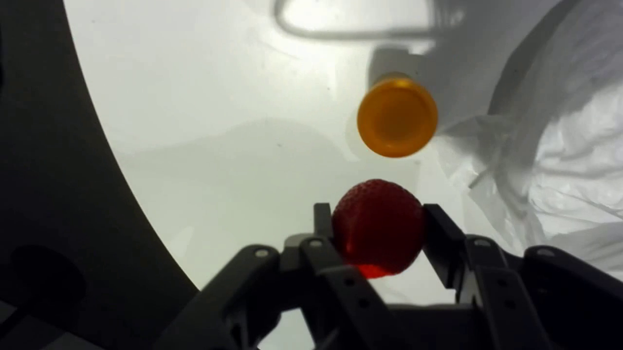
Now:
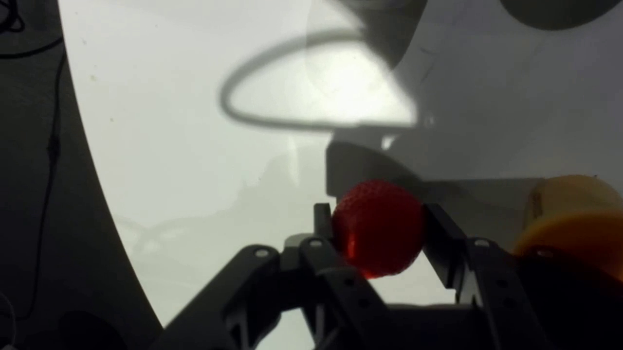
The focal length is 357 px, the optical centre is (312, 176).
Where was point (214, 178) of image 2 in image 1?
[179, 75]
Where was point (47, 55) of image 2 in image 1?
out of view
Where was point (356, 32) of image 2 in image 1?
out of view
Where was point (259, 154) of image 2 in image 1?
[212, 56]
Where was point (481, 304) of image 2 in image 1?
on the gripper
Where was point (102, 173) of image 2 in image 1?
[88, 70]
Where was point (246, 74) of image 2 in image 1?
out of view
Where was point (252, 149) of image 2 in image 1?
[207, 52]
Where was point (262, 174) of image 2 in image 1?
[214, 72]
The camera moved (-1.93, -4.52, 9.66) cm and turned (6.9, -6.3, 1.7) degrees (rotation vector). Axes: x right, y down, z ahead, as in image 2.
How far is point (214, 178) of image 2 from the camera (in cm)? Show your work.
In image 1: (179, 75)
Lens distortion: small
With the camera's turn undone = (179, 75) rotated by (-6.9, 6.3, -1.7) degrees = (223, 126)
Shift in y = 126 - 178 = -52 px
Pixels from centre = 126 - 176 = -50 px
Depth = (focal length × move down - pixels from centre × move ahead) / shift = (357 × (-4.52) - (-50) × 9.66) / (-52) = (-1613.64 - (-483)) / (-52) = -1130.64 / (-52) = 21.7 cm
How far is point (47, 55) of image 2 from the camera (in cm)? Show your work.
In image 1: out of view, so can't triangulate
Depth by eye ≈ 103.3 cm
